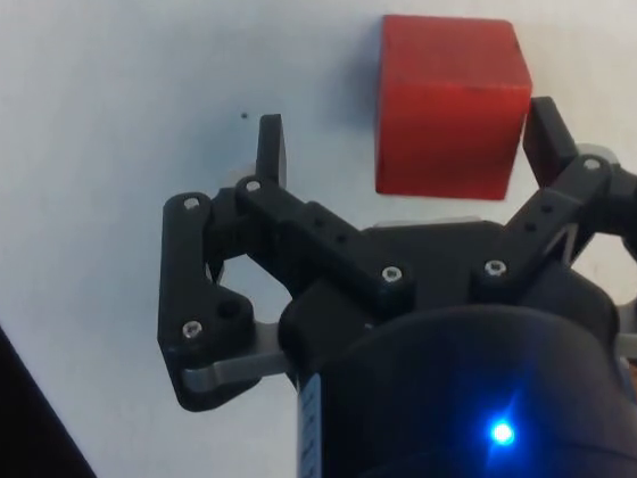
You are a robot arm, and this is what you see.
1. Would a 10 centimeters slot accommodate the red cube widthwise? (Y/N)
Y
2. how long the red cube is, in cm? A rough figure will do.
7 centimeters
